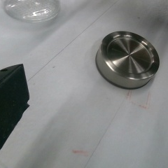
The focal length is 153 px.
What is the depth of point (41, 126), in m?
0.14
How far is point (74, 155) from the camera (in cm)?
12.9
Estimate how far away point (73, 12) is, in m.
0.22
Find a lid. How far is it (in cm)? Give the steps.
Position in the image: (128, 59)
Edge pixels: (99, 47), (155, 73)
Apparent size = √((155 - 99)² + (73 - 47)²) = 62 px
True size ≈ 6.9 cm
Distance from the camera = focal length · true size / apparent size = 153 · 6.9 / 62 = 17.0 cm
